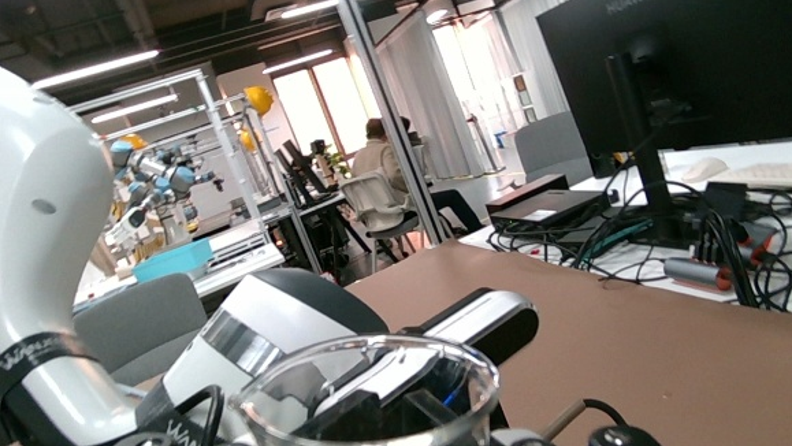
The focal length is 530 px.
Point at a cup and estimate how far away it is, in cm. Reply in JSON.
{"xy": [367, 424], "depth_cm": 13.2}
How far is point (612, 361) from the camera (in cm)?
60.8
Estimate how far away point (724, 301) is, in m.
0.661
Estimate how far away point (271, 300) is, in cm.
28.5
